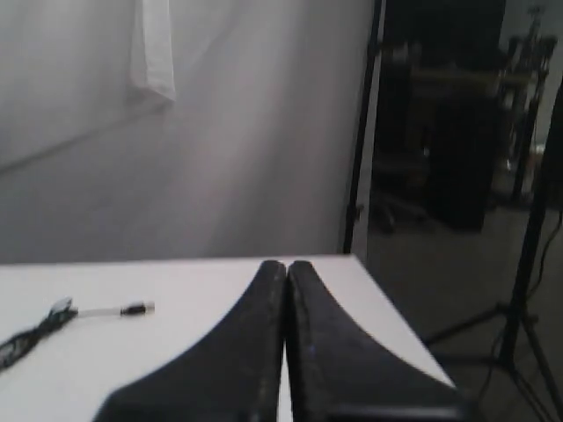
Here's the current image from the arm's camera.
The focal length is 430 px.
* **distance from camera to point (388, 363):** 7cm
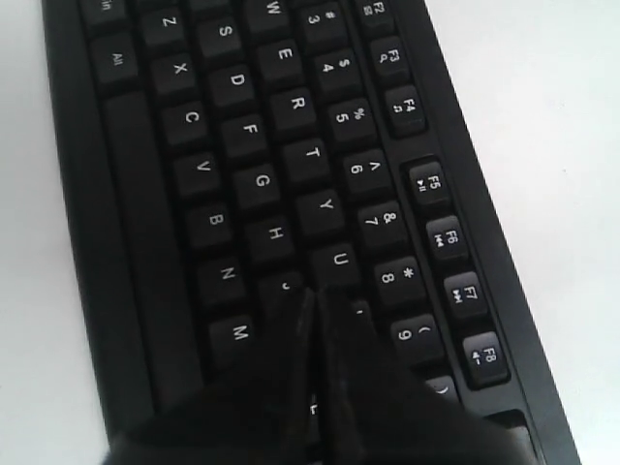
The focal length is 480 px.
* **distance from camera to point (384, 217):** 16cm
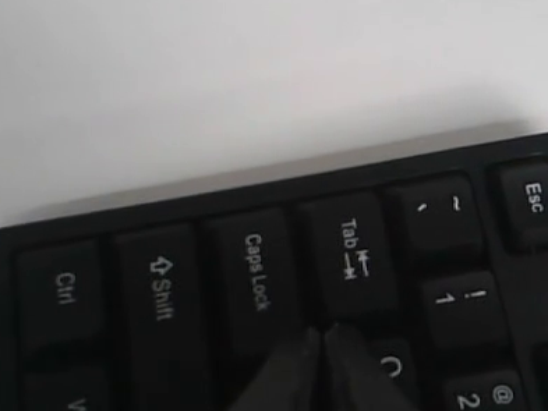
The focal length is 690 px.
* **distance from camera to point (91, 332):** 13cm
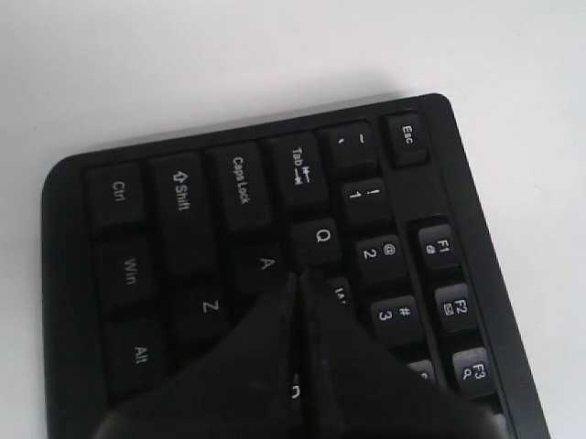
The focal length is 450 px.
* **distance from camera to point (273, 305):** 9cm
